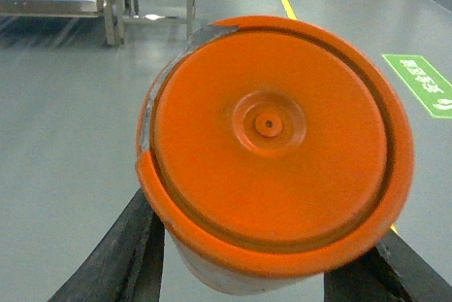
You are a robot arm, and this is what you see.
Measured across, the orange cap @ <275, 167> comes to 0.045 m.
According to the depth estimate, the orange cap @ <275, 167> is 0.065 m from the camera.
